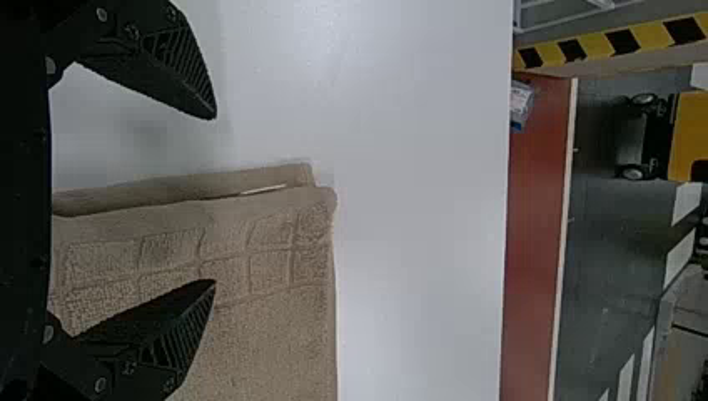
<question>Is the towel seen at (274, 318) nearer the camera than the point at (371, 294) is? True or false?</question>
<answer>true</answer>
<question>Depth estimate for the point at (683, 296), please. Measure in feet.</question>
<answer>18.9</answer>
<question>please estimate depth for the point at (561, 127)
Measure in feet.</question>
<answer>8.1</answer>
